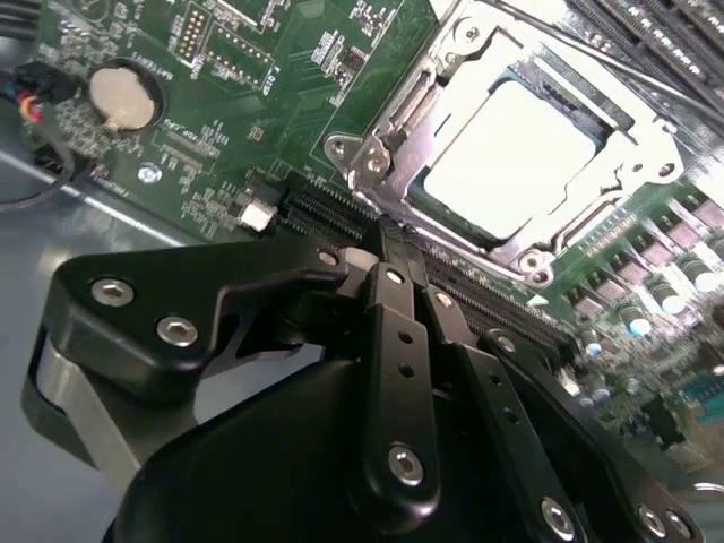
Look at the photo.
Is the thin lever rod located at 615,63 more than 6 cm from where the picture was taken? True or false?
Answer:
true
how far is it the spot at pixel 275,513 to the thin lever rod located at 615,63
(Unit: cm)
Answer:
around 14.3 cm
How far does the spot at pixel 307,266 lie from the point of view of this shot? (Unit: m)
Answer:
around 0.104 m
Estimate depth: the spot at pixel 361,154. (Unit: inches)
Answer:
around 5.8 in
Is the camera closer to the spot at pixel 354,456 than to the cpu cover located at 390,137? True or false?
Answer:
true
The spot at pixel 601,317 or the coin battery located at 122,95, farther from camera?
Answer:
the spot at pixel 601,317
